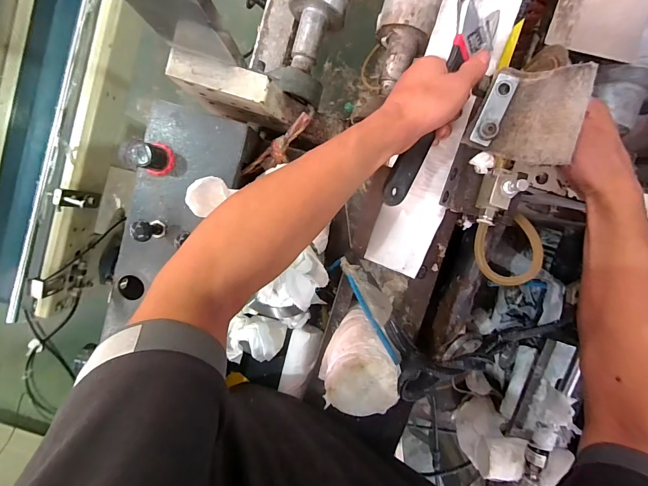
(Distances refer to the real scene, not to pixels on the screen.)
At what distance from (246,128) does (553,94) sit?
0.292m

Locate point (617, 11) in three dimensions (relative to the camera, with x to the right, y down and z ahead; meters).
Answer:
(0.322, -0.255, 0.364)

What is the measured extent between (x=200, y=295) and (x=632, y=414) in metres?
0.382

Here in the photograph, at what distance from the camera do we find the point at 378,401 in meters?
0.348

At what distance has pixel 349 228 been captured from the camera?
40.4 cm

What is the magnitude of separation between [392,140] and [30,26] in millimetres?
664

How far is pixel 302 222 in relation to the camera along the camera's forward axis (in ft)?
0.889

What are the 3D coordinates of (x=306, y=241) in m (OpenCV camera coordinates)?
(-0.015, -0.001, 0.293)

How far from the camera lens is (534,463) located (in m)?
0.441

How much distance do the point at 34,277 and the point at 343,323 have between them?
1.797 feet

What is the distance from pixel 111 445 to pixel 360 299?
0.247m

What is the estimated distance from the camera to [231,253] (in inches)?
9.53

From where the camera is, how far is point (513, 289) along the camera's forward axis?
1.939 feet

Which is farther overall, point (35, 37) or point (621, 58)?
point (35, 37)

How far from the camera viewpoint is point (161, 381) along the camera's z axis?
6.96 inches

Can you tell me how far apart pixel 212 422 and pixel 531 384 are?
0.470m

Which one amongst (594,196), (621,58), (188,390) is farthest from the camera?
(621,58)

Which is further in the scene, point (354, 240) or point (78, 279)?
point (78, 279)

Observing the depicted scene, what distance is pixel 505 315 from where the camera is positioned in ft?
1.892

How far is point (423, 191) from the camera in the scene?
386 millimetres

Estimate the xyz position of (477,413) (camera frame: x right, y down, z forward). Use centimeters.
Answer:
(25.4, 28.2, 54.9)

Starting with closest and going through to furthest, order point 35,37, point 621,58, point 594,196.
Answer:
point 594,196, point 621,58, point 35,37

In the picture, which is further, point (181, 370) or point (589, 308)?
point (589, 308)
